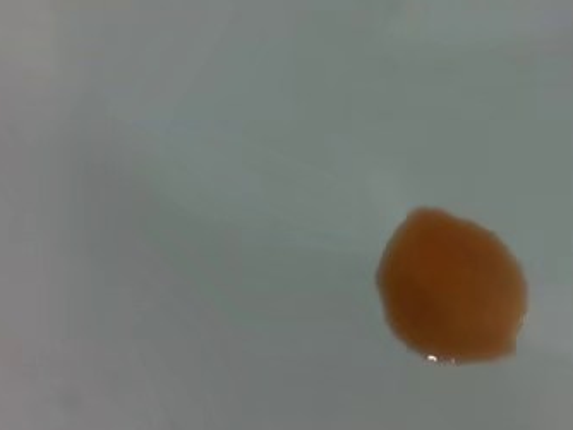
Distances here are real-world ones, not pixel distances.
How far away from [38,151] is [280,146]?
0.206 feet

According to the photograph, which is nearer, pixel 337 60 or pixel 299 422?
pixel 299 422

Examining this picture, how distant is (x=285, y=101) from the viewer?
0.291m

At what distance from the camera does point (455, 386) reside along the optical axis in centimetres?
26.5

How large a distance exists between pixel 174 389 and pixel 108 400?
15 millimetres

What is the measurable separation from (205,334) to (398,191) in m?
0.069

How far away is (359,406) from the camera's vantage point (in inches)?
10.13

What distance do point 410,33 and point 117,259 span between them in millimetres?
114

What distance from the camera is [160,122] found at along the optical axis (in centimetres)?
27.9

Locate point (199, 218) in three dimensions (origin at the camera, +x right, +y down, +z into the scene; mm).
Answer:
(-22, 1, 270)

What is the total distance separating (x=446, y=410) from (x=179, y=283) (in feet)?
0.244

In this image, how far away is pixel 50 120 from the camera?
27.2 centimetres

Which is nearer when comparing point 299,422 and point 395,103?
point 299,422

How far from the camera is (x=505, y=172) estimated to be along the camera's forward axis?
29.6cm

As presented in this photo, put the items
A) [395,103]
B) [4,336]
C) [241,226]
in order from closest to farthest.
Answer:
[4,336] < [241,226] < [395,103]

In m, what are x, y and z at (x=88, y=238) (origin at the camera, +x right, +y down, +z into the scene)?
(-0.049, 0.006, 0.261)

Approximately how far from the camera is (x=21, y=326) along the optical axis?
0.248 m

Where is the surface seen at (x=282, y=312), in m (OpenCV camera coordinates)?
(-0.001, 0.025, 0.264)

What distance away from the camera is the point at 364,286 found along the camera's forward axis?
27.2cm

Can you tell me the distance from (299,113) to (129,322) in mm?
77

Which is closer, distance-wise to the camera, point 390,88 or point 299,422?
point 299,422

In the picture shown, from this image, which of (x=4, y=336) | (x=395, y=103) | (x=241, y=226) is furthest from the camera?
(x=395, y=103)

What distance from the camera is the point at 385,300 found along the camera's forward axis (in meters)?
0.271
